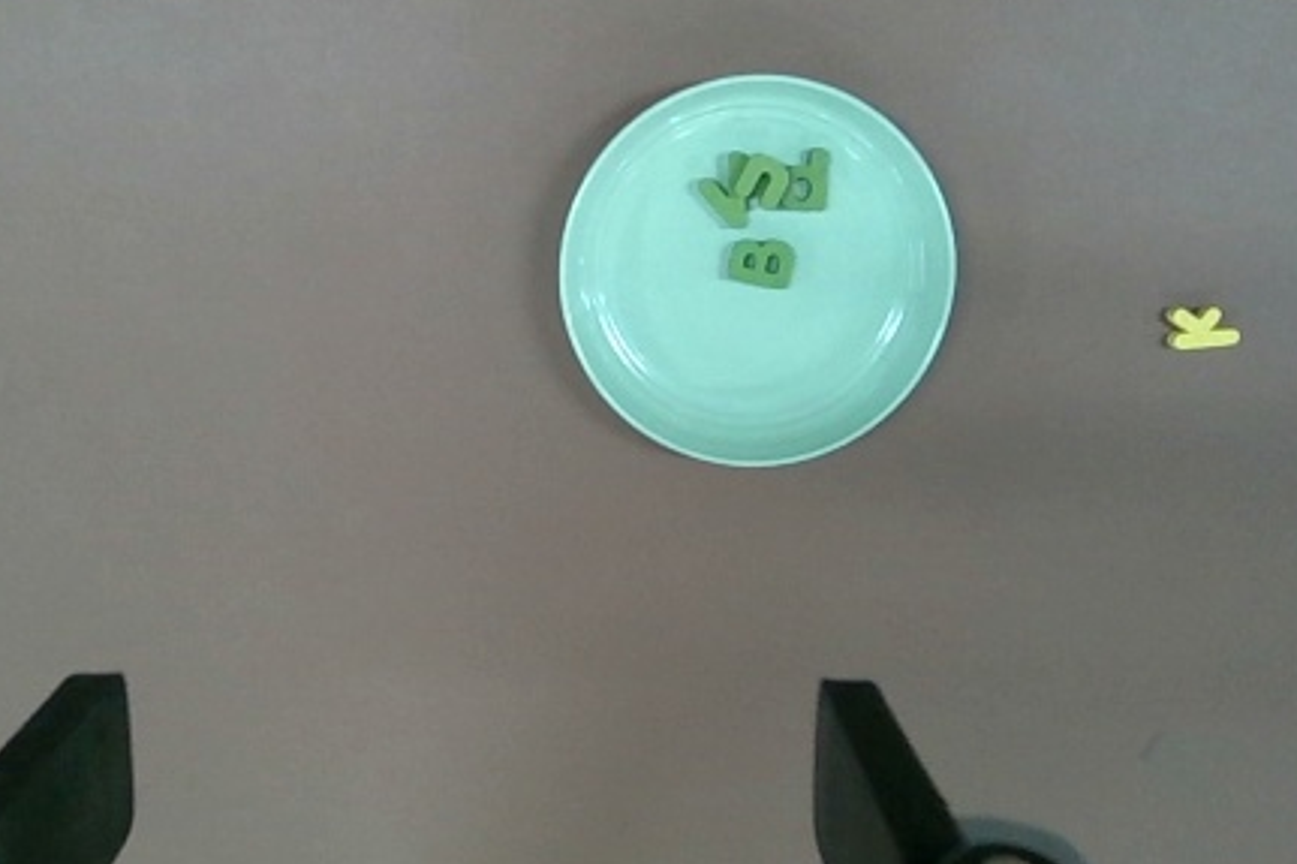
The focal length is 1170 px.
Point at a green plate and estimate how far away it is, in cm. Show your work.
Location: (738, 374)
Opposite edges: (561, 270), (955, 270)
Span in the image = 955 − 561 = 394 px
Physical span ≈ 20.0 cm
Distance from the camera = focal length × physical span / span in the image = 1170 × 20.0 / 394 = 59.4 cm
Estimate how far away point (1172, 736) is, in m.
0.65
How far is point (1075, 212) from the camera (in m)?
0.61
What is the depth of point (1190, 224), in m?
0.61
